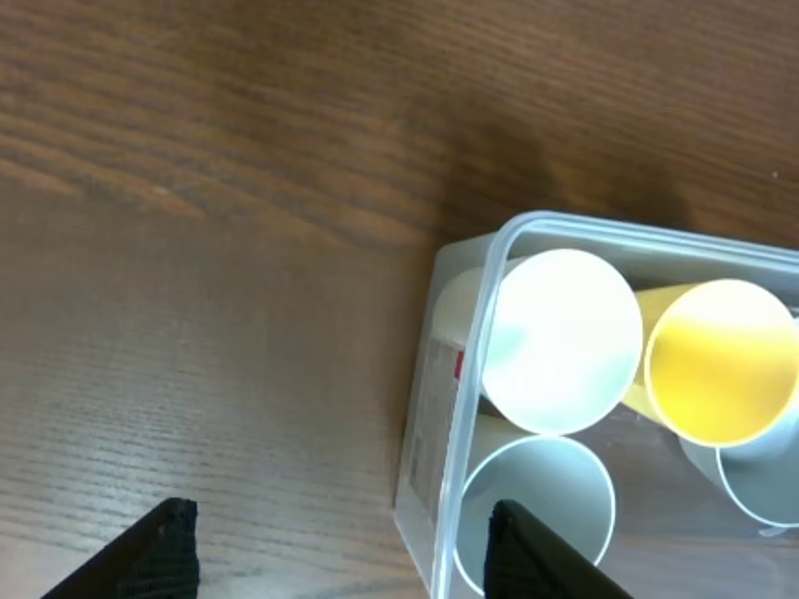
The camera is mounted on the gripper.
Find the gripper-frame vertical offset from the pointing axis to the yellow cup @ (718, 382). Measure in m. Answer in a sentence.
For the arm to point straight at the yellow cup @ (718, 382), its up/down shift in the gripper's frame is 0.082 metres down.
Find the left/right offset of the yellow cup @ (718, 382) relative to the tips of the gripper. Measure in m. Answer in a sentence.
The horizontal offset in the image from the tool tip to the yellow cup @ (718, 382) is 0.187 metres right.
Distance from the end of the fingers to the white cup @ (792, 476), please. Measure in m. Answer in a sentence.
From the end effector fingertips to the white cup @ (792, 476) it is 0.380 metres.
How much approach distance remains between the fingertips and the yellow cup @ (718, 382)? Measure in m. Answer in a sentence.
Along where the gripper points, the separation between its tips and the yellow cup @ (718, 382) is 0.175 metres.
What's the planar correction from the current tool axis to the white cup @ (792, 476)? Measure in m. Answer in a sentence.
To center the white cup @ (792, 476) on the tool axis, the gripper moves 0.273 metres right and 0.166 metres down.
